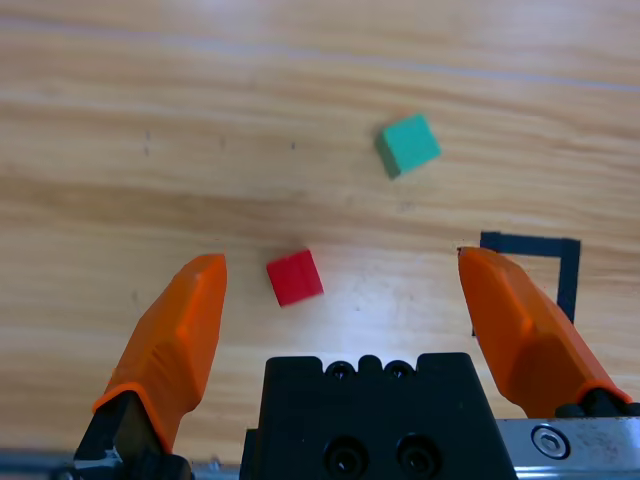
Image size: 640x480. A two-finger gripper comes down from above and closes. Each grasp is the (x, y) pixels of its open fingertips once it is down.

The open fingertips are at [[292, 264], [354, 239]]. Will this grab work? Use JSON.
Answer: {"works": false, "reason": "finger_hits_object"}

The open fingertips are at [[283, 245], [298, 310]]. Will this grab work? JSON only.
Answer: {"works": true}

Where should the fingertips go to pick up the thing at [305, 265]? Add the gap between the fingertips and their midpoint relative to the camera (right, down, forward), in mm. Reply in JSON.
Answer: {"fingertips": [[264, 287], [327, 264]], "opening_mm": 62, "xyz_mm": [-21, 30, 363]}

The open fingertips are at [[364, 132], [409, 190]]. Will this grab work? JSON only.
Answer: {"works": true}

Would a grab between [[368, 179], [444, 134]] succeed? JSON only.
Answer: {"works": true}

